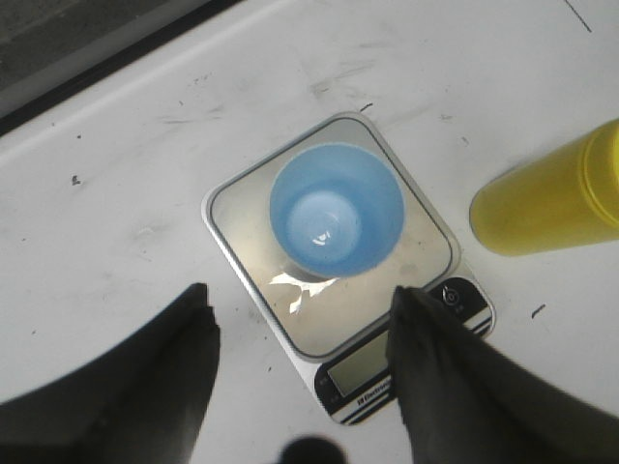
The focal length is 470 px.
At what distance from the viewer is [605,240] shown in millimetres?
257

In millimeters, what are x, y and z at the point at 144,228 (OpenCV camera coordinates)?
(-127, 14, 364)

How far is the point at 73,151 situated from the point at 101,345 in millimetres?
150

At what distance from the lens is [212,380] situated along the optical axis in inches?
4.58

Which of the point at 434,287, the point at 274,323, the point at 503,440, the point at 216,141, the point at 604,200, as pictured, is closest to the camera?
the point at 503,440

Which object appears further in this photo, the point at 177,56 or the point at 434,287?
the point at 177,56

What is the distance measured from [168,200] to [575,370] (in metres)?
0.338

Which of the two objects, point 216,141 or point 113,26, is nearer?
point 113,26

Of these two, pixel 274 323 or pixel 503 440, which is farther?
pixel 274 323

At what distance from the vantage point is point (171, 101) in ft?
1.262

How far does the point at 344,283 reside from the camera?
0.329 metres

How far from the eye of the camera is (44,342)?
344 millimetres

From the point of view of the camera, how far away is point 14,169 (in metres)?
0.366

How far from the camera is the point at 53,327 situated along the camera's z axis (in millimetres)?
347

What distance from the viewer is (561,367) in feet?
1.192

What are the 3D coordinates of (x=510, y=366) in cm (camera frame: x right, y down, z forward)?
(3.3, 2.6, 8.0)

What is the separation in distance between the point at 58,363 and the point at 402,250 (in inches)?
10.18

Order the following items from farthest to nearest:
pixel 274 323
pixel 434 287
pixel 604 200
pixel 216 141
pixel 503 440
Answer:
pixel 216 141 → pixel 434 287 → pixel 274 323 → pixel 604 200 → pixel 503 440

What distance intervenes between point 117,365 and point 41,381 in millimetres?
320

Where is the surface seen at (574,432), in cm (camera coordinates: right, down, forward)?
(3.5, 2.9, 6.3)

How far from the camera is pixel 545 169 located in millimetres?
280

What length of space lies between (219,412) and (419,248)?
0.185 metres

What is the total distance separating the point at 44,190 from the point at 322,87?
0.760ft
